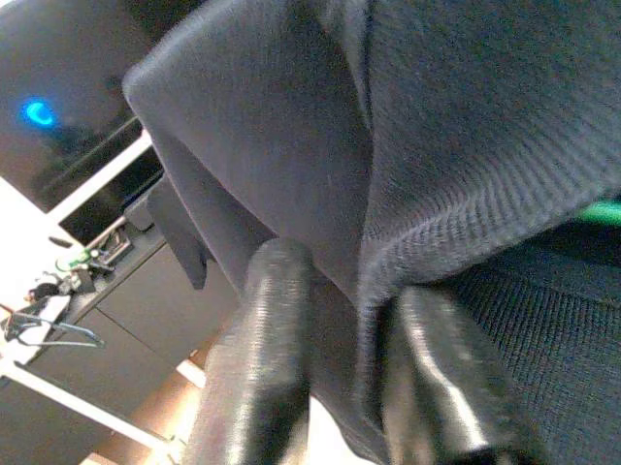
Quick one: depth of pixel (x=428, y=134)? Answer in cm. about 7.1 centimeters
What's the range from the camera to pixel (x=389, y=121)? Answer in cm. about 7.4 centimeters
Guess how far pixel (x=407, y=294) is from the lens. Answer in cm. about 6.8 centimeters
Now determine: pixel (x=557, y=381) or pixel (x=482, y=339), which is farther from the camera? pixel (x=557, y=381)
